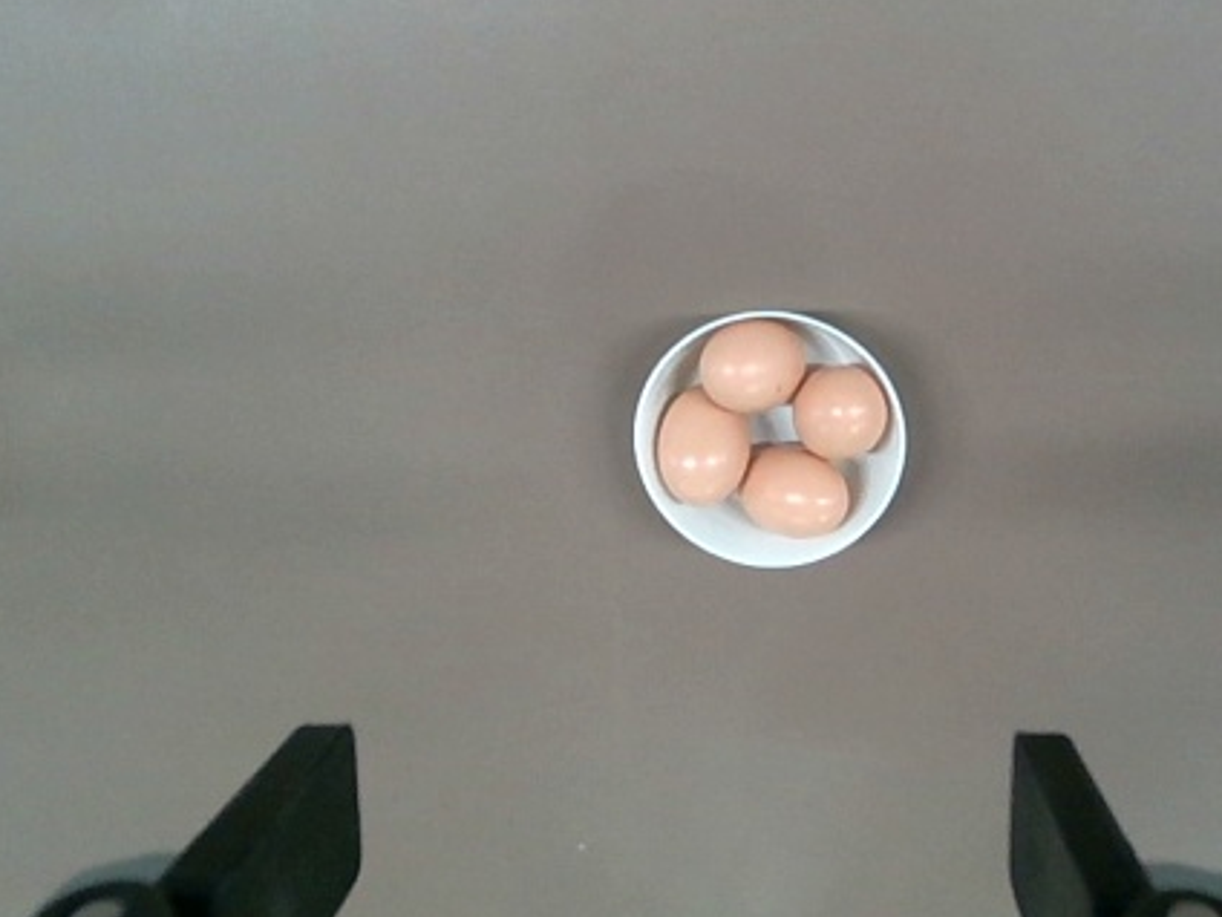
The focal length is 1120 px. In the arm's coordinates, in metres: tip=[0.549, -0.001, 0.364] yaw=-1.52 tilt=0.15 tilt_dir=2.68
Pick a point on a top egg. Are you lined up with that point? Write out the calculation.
Top egg: pixel (750, 367)
Where the gripper would land: (793, 288)
Gap right in the image ~ -0.016 m
Gap up in the image ~ -0.024 m
Image right, in the arm's axes = (cos(yaw), sin(yaw)) = (cos(-1.52), sin(-1.52)) = (0.051, -0.999)
Image up, in the arm's axes = (-sin(yaw), cos(yaw)) = (0.999, 0.051)
Move = gap right * image right + gap up * image up = -0.016 * (0.051, -0.999) + (-0.024) * (0.999, 0.051) = (-0.025, 0.015) m
New position = tip + move = (0.549, -0.001) + (-0.025, 0.015) = (0.524, 0.014) m
Distance to move = sqrt((-0.025)**2 + 0.015**2) = 0.029 m
Lined up (within 0.02 m)? 0.029 >= 0.02, so no
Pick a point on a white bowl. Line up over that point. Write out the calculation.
White bowl: pixel (719, 532)
Where the gripper would land: (793, 288)
Gap right in the image ~ -0.033 m
Gap up in the image ~ -0.105 m
Image right, in the arm's axes = (cos(yaw), sin(yaw)) = (cos(-1.52), sin(-1.52)) = (0.051, -0.999)
Image up, in the arm's axes = (-sin(yaw), cos(yaw)) = (0.999, 0.051)
Move = gap right * image right + gap up * image up = -0.033 * (0.051, -0.999) + (-0.105) * (0.999, 0.051) = (-0.107, 0.028) m
New position = tip + move = (0.549, -0.001) + (-0.107, 0.028) = (0.442, 0.027) m
Distance to move = sqrt((-0.107)**2 + 0.028**2) = 0.111 m
Lined up already (within 0.02 m)? 0.111 >= 0.02, so no
